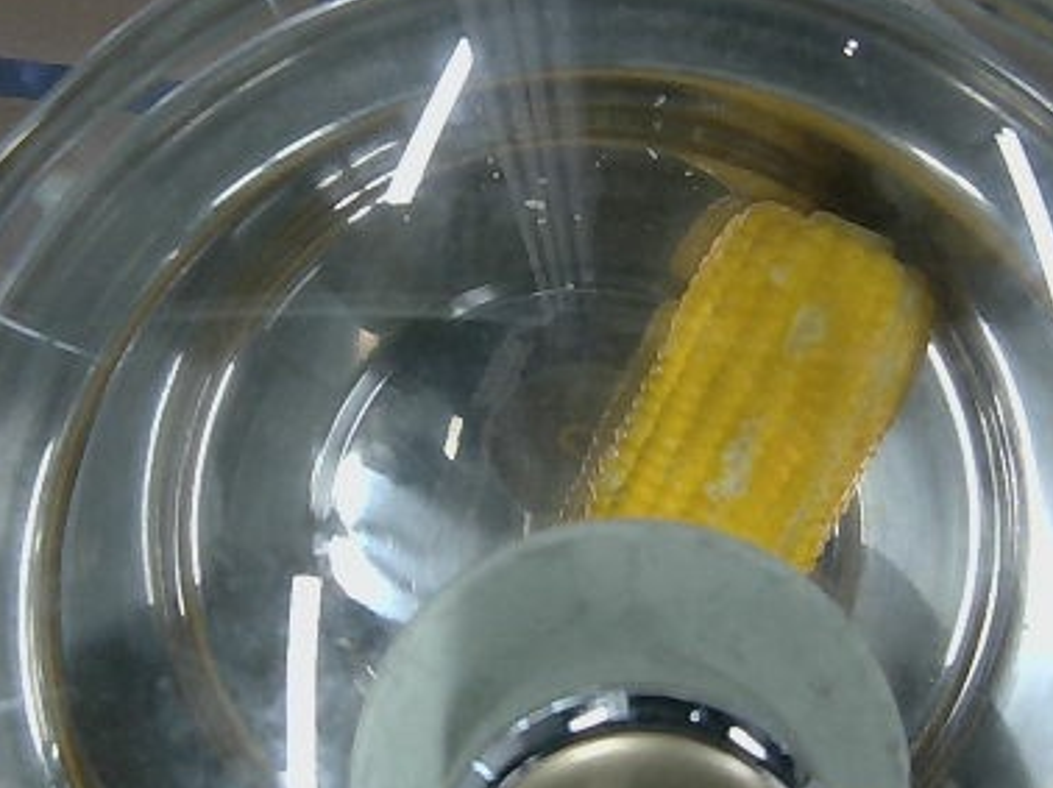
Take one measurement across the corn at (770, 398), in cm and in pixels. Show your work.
Real size ≈ 5.0 cm
Edges: (661, 339), (874, 455)
Size in the image = √((874 − 661)² + (455 − 339)²) = 243 px
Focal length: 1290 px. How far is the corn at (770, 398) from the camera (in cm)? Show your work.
Depth = focal length × real size ÷ size in the image = 1290 × 5.0 ÷ 243 = 26.5 cm
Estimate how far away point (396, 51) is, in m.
0.207
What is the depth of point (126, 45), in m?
0.187
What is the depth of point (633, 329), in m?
0.303
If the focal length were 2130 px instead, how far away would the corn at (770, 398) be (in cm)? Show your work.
Depth = focal length × real size ÷ size in the image = 2130 × 5.0 ÷ 243 = 43.8 cm
